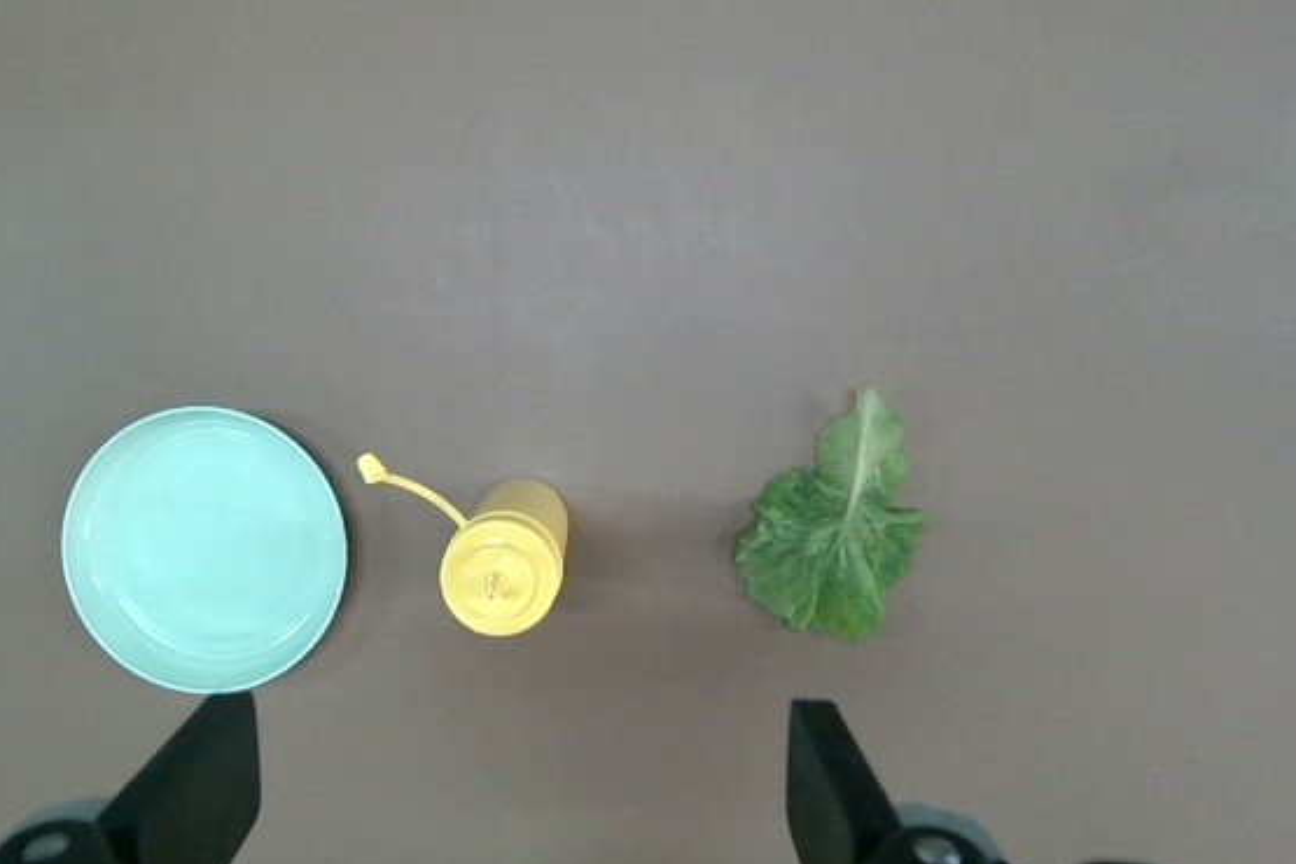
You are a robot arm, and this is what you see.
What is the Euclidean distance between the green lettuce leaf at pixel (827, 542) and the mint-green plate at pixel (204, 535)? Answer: It comes to 43.1 cm.
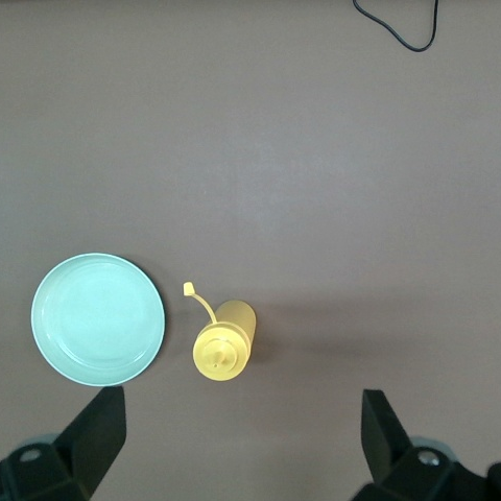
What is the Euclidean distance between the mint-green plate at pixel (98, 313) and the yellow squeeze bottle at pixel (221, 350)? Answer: It comes to 26.6 cm.
